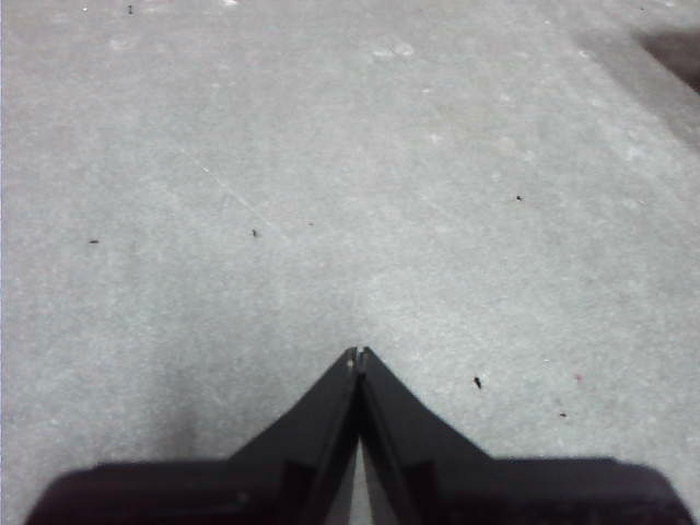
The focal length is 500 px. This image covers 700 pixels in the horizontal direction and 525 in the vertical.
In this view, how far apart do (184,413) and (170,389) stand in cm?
1.2

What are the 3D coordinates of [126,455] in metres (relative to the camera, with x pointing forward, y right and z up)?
(0.169, -0.078, -0.065)

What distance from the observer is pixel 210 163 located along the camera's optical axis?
0.892ft

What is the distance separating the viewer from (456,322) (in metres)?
0.22

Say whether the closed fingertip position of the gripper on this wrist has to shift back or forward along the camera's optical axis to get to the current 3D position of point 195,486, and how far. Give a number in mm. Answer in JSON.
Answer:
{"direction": "back", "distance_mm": 79}

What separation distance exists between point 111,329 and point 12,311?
41 mm

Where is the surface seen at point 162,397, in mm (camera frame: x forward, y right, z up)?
(183, -72, -49)

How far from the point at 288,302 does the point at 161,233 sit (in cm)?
7.2

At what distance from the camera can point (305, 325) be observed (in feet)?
0.69

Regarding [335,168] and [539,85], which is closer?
[335,168]

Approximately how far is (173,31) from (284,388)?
0.30 metres

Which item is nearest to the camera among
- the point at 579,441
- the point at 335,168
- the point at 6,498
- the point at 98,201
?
the point at 6,498

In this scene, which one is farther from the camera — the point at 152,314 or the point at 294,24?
the point at 294,24

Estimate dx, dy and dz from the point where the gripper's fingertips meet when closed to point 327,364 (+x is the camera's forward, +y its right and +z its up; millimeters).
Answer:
(65, -12, -13)

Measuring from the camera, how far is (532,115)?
33.5cm

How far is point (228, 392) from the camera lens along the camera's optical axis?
0.612 feet

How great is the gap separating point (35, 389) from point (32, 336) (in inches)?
0.97

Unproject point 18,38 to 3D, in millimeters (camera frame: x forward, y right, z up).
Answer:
(340, -234, 155)

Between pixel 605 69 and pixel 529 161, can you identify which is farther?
pixel 605 69

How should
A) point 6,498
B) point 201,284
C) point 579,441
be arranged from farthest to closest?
point 201,284 → point 579,441 → point 6,498

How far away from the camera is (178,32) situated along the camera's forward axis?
365mm

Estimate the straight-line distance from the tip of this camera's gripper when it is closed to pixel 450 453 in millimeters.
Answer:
55

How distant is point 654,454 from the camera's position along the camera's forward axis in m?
0.19

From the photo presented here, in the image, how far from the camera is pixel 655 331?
224 mm

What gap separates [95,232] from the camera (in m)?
0.23

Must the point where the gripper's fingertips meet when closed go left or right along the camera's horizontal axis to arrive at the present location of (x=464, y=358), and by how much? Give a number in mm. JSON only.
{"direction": "right", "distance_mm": 44}

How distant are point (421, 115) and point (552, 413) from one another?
204 millimetres
